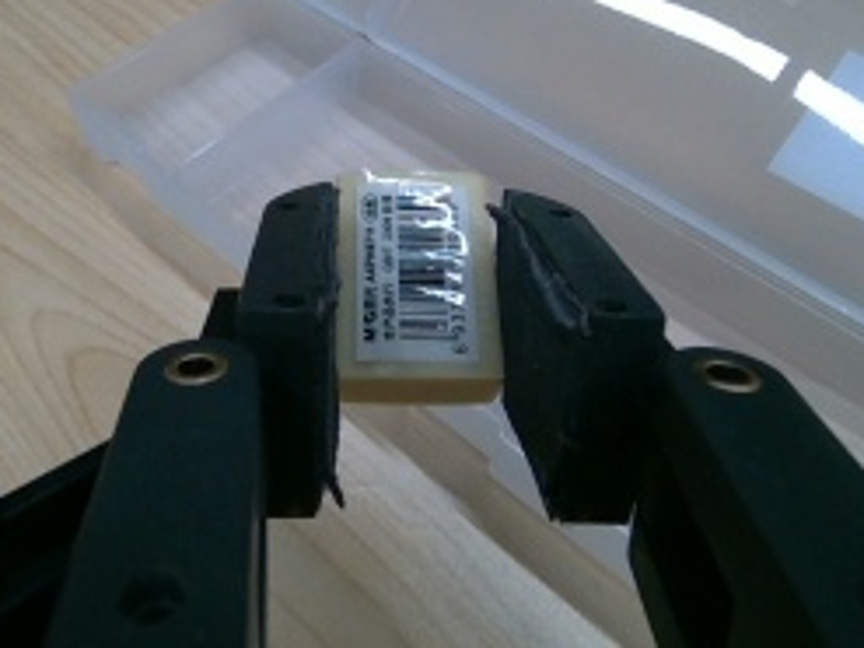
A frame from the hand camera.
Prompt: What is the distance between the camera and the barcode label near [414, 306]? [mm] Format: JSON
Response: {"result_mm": 98}

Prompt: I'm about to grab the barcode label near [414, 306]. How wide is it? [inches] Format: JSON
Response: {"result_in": 0.6}

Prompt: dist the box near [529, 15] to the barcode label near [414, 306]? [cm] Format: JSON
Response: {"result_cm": 12.7}

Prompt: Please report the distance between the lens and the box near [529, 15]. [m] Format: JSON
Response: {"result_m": 0.199}

